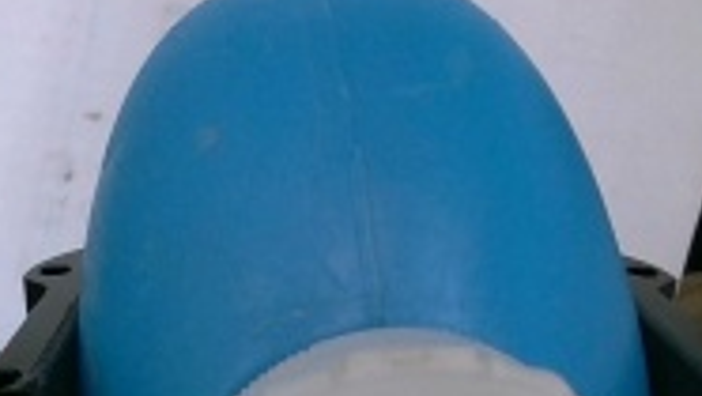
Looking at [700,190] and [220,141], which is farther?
[700,190]

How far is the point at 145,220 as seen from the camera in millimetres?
87

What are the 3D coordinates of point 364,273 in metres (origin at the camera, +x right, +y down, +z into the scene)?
(0.001, 0.007, 0.080)

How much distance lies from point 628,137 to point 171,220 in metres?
0.34

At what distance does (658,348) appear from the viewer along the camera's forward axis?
0.09 m

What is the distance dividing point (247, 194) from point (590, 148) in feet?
1.09

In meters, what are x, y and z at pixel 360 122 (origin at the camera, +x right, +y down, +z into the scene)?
(0.001, -0.008, 0.088)

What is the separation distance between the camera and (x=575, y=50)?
1.294 feet

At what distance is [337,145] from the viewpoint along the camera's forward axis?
0.09 metres

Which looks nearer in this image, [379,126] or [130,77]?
[379,126]

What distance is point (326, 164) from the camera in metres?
0.09

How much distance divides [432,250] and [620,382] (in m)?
0.03

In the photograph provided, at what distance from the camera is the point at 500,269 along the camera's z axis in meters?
0.08

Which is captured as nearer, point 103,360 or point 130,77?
point 103,360

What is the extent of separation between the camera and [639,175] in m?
0.39

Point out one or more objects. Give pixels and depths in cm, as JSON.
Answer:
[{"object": "blue bottle", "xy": [356, 194], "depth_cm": 8.3}]

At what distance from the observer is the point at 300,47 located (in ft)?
0.31

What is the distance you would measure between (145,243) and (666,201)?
0.35m
